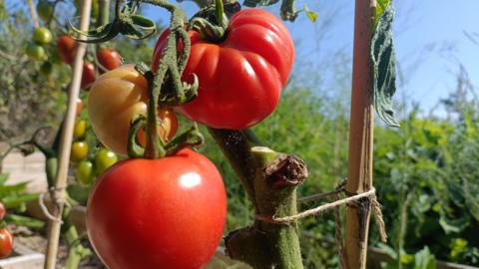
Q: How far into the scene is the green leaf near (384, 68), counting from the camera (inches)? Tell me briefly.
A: The depth of the green leaf near (384, 68) is 17.4 inches.
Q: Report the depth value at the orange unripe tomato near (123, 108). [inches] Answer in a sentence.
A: The scene depth at the orange unripe tomato near (123, 108) is 14.9 inches.
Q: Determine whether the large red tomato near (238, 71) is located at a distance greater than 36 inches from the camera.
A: no
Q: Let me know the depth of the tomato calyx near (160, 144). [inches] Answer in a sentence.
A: The photo places the tomato calyx near (160, 144) at a depth of 14.1 inches.
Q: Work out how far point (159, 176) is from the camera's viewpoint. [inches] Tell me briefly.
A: Point (159, 176) is at a depth of 13.5 inches.
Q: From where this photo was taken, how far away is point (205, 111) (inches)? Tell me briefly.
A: The distance from the camera to point (205, 111) is 15.2 inches.
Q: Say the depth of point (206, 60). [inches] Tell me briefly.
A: By my estimate, point (206, 60) is 15.3 inches from the camera.
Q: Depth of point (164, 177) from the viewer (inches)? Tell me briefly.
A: From the lens, point (164, 177) is about 13.5 inches away.
